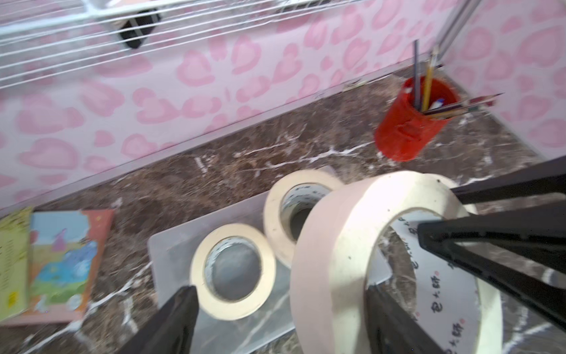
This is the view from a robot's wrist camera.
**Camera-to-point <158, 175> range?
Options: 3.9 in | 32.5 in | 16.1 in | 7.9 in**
16.1 in

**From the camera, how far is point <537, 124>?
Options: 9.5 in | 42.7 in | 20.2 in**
20.2 in

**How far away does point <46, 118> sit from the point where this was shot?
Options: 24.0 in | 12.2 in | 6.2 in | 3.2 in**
12.2 in

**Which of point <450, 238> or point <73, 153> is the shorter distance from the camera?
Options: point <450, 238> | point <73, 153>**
point <450, 238>

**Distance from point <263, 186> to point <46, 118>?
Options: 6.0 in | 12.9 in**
12.9 in

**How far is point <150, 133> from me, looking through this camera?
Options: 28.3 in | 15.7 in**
15.7 in

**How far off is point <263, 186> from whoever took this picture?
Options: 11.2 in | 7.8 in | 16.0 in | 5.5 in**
16.0 in

